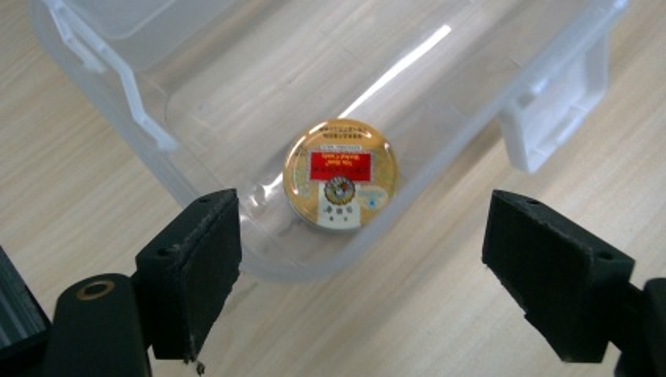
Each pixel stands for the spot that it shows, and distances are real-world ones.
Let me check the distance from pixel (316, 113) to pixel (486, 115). 119 millimetres.
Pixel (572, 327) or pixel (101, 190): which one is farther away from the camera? Pixel (101, 190).
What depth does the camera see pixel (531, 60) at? 248 millimetres.
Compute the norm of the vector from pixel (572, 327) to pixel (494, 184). 171 millimetres.
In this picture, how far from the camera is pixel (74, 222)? 227 millimetres.
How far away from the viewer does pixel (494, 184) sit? 226 millimetres.
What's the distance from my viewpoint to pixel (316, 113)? 242 millimetres.
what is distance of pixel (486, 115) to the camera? 238 millimetres.
